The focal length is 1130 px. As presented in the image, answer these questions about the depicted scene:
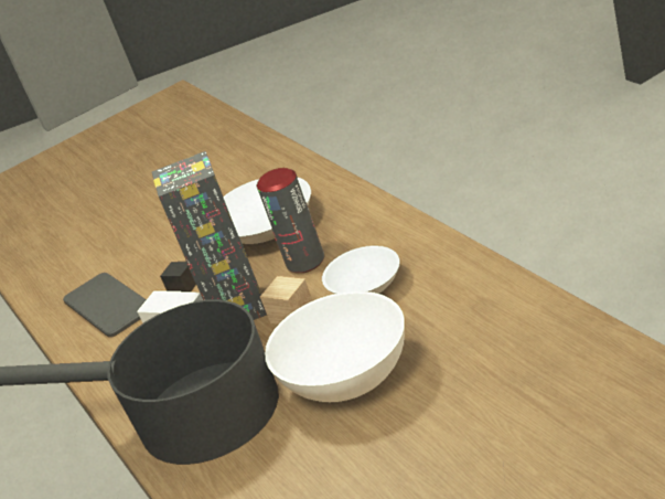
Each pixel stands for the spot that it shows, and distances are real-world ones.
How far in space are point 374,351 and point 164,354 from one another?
0.812 feet

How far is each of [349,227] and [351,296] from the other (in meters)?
0.247

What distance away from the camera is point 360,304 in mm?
1292

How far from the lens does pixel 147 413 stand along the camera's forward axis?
118.2cm

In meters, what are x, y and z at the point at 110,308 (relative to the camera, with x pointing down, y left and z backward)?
(0.079, 0.297, -1.512)

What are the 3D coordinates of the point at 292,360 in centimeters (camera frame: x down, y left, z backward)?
(12.5, 4.5, -127.6)

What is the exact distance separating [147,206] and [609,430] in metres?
0.893

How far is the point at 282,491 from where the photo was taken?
3.744 feet

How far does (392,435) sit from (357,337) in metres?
0.163

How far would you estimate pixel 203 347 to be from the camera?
1.332 m

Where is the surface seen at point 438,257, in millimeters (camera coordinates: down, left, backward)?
(10, -132, -1406)

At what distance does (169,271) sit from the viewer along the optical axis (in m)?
1.500

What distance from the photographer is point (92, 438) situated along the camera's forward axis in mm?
2736

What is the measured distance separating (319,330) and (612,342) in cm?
33.0

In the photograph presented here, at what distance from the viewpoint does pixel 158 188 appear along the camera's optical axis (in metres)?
1.311

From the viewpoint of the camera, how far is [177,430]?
1.187 m

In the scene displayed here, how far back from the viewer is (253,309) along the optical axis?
1.399 metres
